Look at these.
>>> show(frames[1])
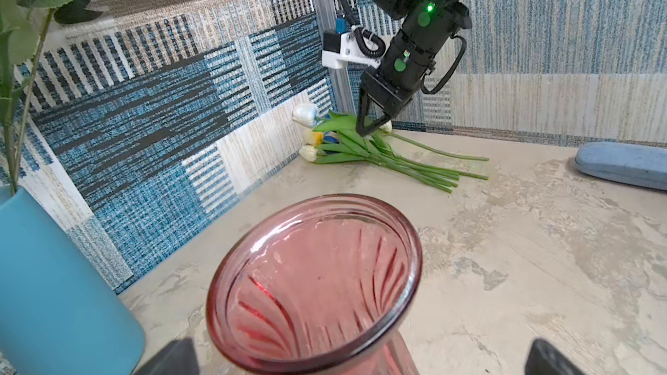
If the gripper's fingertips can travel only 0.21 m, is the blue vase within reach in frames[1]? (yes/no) no
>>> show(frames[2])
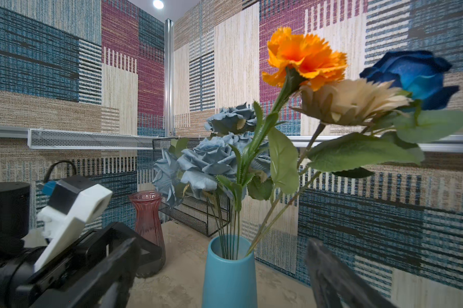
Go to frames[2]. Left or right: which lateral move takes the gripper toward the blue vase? right
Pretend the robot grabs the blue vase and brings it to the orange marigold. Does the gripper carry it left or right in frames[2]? right
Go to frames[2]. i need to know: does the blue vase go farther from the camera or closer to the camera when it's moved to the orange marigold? closer
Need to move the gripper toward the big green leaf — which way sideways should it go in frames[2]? right
